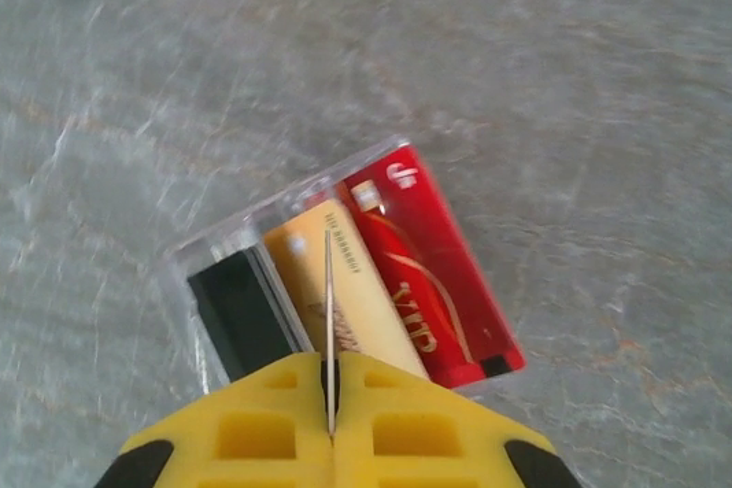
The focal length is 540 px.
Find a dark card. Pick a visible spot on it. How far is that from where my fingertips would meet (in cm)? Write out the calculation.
Where the fingertips would meet: at (338, 380), depth ≈ 9.3 cm
Dark card: at (236, 313), depth ≈ 20.3 cm
Forward = object depth − fingertip depth = 20.3 − 9.3 = 11.0 cm
Right of the fingertips ≈ -3.8 cm
Down from the fingertips ≈ 1.6 cm
Straight-line distance = √(forward² + right² + down²) = √(11.0² + (-3.8)² + 1.6²) = 11.7 cm
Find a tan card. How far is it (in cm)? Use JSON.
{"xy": [358, 294], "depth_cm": 20.4}
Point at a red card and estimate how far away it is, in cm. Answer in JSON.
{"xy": [433, 280], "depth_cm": 20.6}
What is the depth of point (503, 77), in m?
0.291
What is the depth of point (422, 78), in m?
0.283
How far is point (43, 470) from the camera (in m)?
0.225
